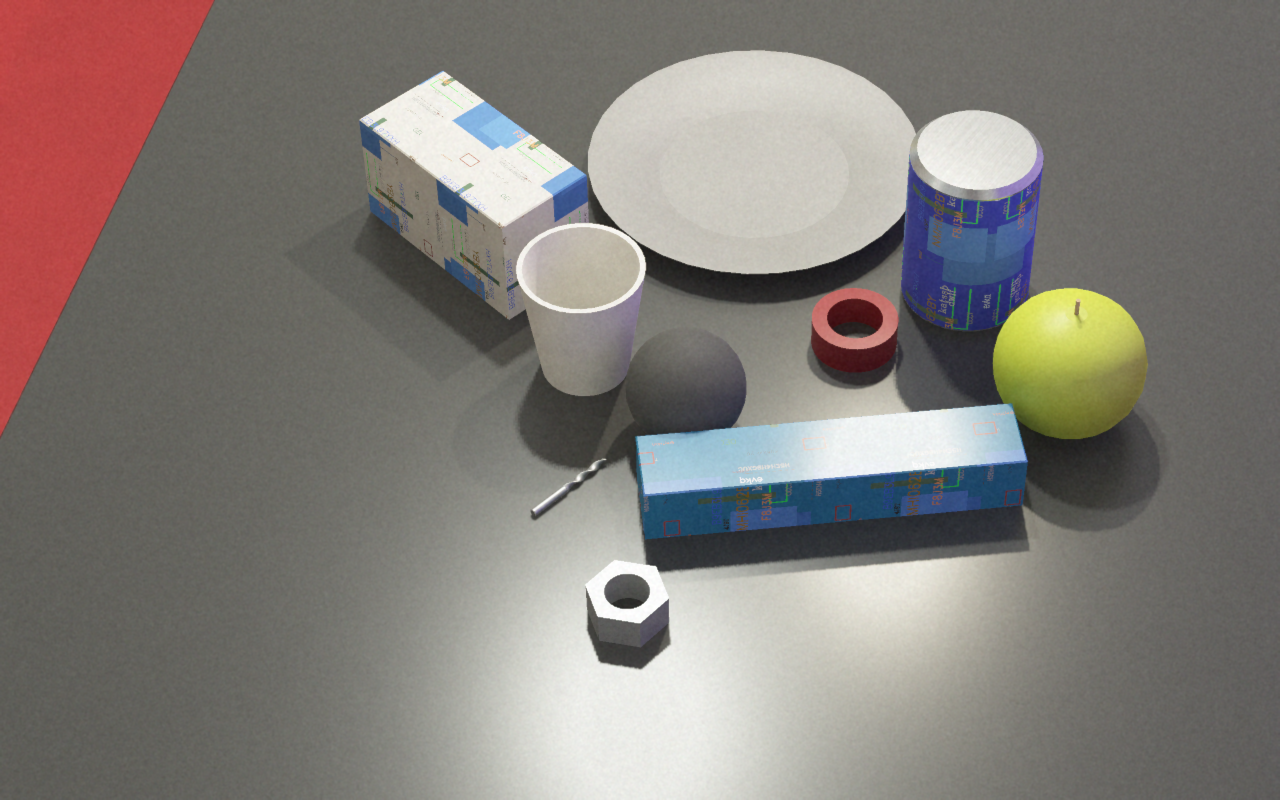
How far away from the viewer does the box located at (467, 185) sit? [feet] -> 5.2 feet.
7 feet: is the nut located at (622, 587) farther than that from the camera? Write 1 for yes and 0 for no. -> 0
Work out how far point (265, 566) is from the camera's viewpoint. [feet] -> 4.9 feet.
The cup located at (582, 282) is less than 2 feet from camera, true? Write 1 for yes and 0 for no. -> 0
